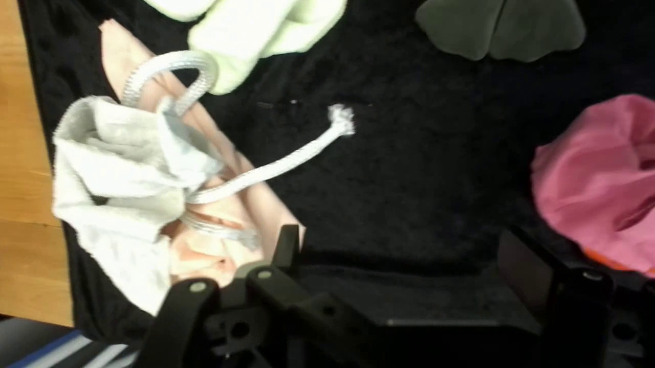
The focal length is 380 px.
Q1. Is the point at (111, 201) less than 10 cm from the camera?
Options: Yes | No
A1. No

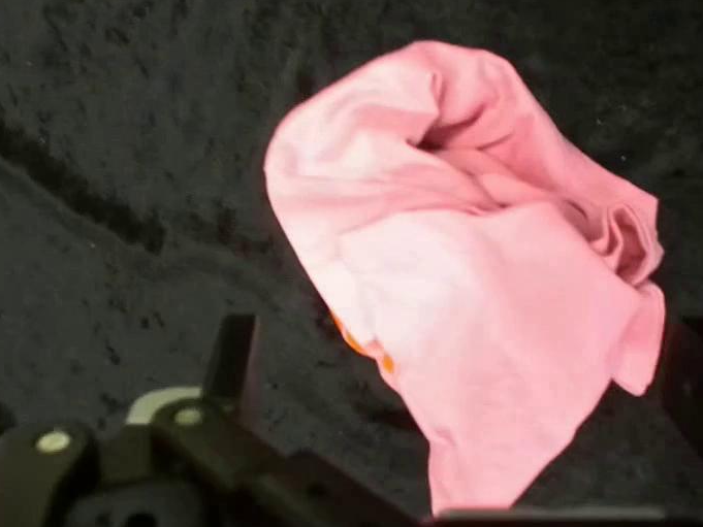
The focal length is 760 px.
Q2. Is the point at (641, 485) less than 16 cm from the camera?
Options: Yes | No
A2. No

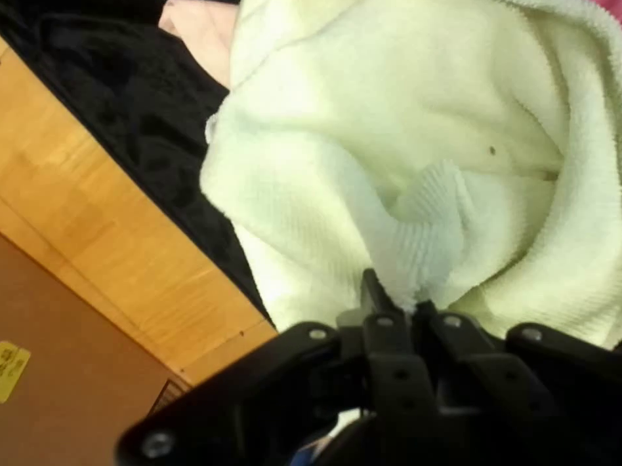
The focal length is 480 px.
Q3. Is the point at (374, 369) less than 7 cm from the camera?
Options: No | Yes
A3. No

